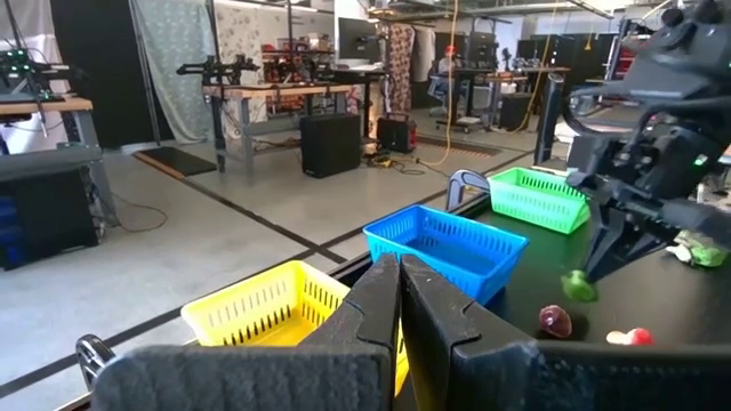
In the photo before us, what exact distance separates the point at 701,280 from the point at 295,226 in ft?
7.90

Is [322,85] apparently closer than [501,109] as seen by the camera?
Yes

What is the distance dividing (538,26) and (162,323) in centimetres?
545.3

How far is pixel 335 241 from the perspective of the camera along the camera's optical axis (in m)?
2.46

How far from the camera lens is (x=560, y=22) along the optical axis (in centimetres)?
480.3

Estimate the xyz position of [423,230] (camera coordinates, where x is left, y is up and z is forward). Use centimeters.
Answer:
(-7.4, -2.9, 49.4)

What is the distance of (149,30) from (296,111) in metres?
1.85

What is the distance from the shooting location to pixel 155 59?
4.21m

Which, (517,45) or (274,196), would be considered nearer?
(274,196)

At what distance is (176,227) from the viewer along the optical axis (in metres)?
2.60

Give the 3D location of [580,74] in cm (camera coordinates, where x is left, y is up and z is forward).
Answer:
(-279.4, 175.5, 480.9)

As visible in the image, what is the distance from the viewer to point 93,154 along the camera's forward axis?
7.714 ft

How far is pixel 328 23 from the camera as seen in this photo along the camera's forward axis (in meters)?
4.98

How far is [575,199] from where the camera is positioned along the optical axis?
609 mm

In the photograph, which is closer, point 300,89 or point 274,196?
point 274,196

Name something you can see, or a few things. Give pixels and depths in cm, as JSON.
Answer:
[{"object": "green blob", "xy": [579, 284], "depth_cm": 36.5}]

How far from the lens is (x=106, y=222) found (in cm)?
266.4

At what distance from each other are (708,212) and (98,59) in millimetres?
5107
